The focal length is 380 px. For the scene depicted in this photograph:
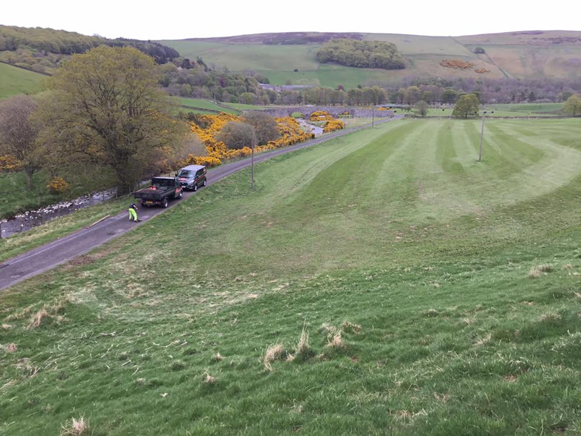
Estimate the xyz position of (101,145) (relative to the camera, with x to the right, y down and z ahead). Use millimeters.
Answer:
(-18002, -6884, 35750)

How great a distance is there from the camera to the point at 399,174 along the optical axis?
39.6 metres

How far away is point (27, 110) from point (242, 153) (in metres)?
28.9

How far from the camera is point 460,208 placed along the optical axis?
27.5 metres

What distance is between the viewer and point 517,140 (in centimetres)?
5706

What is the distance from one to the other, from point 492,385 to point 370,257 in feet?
45.8

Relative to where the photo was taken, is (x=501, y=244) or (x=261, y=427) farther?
(x=501, y=244)

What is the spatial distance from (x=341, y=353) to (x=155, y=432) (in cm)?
437

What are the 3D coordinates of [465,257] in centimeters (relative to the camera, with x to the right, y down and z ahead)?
(869, 197, 1862)

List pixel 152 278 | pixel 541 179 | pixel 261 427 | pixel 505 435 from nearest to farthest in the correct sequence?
1. pixel 505 435
2. pixel 261 427
3. pixel 152 278
4. pixel 541 179

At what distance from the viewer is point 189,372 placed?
921 cm

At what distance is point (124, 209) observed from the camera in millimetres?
31375

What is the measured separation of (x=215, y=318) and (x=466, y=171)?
33.9m

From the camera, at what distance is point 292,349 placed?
952 centimetres

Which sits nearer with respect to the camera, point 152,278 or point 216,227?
point 152,278

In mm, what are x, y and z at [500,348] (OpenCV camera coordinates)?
(4342, 2701, 7777)

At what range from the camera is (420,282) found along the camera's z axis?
15.4 meters

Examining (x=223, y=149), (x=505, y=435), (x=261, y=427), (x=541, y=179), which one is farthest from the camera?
(x=223, y=149)

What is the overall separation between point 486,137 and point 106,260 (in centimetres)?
6086

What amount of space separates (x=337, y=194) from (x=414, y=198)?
6.87 m

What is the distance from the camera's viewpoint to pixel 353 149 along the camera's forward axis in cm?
5716

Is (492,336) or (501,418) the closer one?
(501,418)

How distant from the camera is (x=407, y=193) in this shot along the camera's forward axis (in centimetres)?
3281
